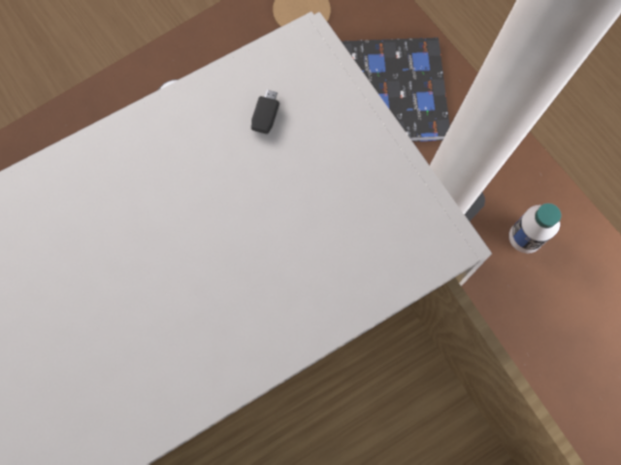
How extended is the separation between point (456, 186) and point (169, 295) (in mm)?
373

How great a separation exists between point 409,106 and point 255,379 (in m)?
0.695

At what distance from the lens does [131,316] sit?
0.454 m

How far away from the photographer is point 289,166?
48.8cm

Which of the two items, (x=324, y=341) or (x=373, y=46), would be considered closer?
(x=324, y=341)

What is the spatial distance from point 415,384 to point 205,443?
0.591ft

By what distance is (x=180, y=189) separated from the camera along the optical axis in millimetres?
481

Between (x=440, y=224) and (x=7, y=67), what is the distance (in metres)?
1.647

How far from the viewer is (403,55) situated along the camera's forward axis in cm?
108.3

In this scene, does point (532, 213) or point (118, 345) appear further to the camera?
point (532, 213)

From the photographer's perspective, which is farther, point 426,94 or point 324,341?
point 426,94

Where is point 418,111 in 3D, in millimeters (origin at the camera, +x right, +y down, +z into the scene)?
(157, -176, 1055)

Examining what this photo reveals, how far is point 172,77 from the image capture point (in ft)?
3.537

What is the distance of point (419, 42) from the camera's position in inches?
42.93

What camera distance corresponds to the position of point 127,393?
1.442 feet

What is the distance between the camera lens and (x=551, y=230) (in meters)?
0.935

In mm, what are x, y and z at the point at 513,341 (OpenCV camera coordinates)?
(271, 146, 969)

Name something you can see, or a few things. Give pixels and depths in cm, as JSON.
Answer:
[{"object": "plug", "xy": [265, 112], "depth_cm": 49.2}, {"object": "bottle", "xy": [535, 228], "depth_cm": 93.7}]
